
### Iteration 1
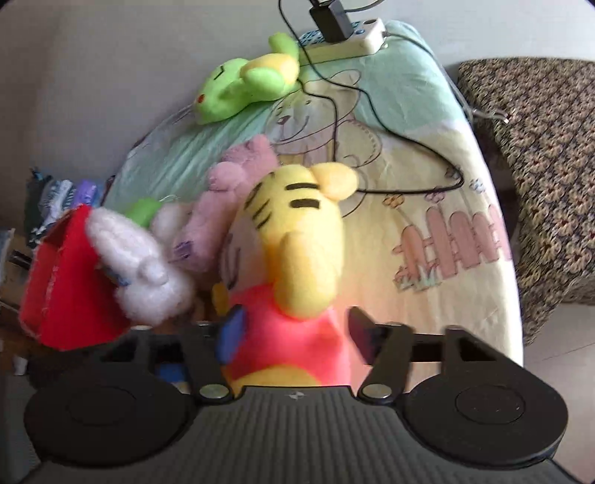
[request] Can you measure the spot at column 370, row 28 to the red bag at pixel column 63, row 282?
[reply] 528 mm.
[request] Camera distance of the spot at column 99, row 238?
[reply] 176 mm.

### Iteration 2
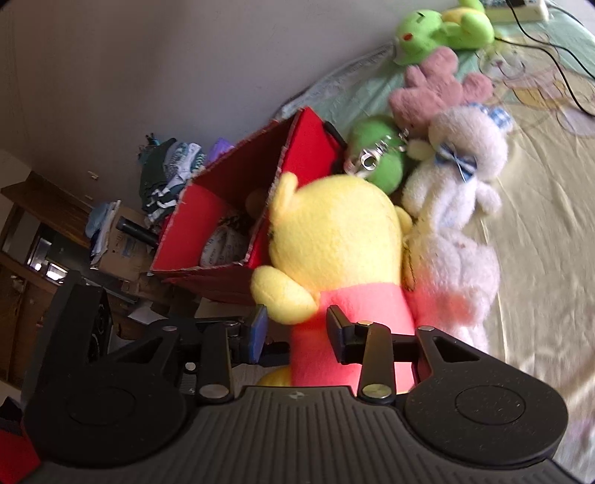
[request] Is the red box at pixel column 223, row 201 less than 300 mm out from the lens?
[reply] No.
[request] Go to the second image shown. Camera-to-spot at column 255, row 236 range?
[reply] 213 mm.
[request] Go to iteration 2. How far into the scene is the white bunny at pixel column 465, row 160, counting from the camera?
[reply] 200 mm.
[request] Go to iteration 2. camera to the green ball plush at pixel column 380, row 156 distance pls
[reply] 232 mm.
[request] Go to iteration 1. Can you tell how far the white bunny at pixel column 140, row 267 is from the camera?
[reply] 188 mm.
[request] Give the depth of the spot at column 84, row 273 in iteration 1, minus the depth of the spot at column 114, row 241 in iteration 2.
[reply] -878 mm.
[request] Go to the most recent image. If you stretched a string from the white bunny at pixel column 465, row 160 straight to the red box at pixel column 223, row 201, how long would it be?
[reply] 413 mm.
